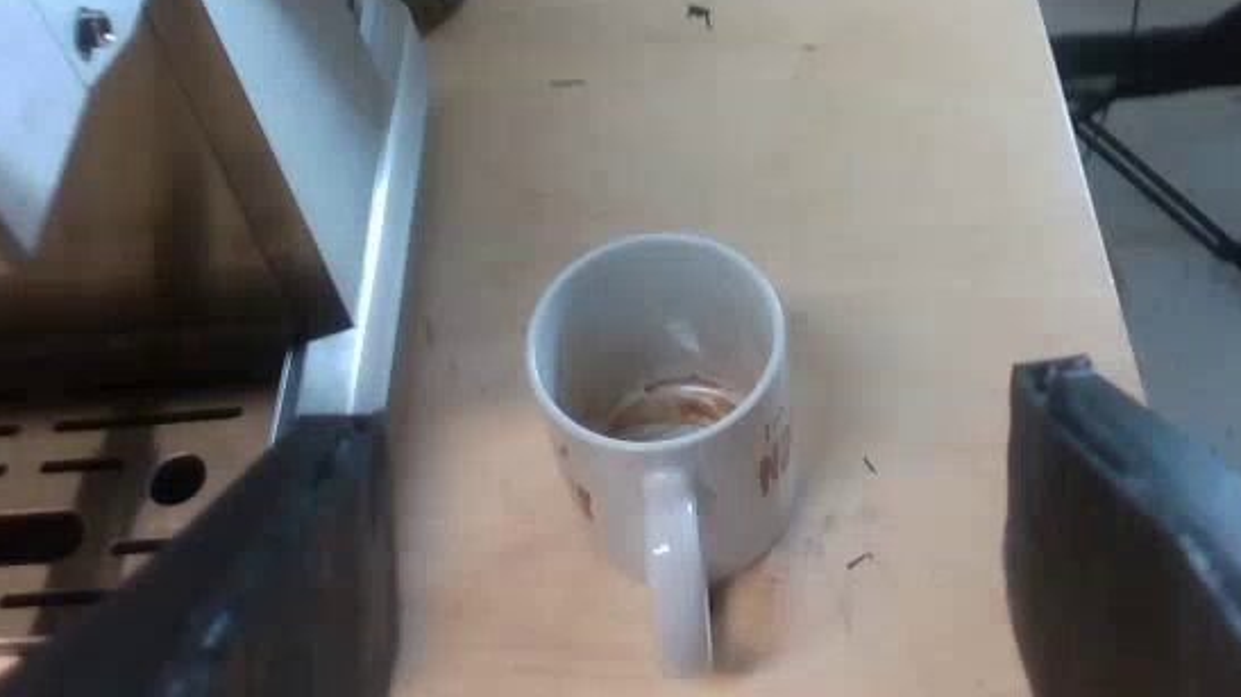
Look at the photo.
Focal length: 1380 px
(1) gripper aperture needed for the white mug?
A) 74 mm B) 160 mm
Solution: A
(2) Quick check: how far is the white mug seen at (656, 339) from the espresso machine seen at (173, 82)?
A) 536 mm B) 181 mm C) 312 mm
Solution: B
(3) Figure out whether the espresso machine seen at (173, 82) or the white mug is nearer the camera.
A) the espresso machine B) the white mug
Solution: A
(4) Measure the white mug for me, longest side.
A) 173 mm B) 81 mm C) 118 mm
Solution: C
